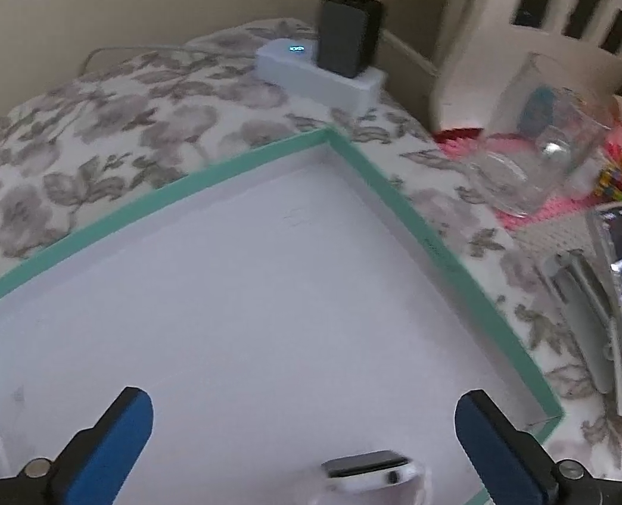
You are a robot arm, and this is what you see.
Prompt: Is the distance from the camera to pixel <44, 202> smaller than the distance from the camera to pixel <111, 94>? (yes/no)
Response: Yes

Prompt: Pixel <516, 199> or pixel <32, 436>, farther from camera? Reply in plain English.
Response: Of the pair pixel <516, 199> and pixel <32, 436>, the one farther out is pixel <516, 199>.

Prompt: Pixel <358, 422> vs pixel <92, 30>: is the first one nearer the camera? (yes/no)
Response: Yes

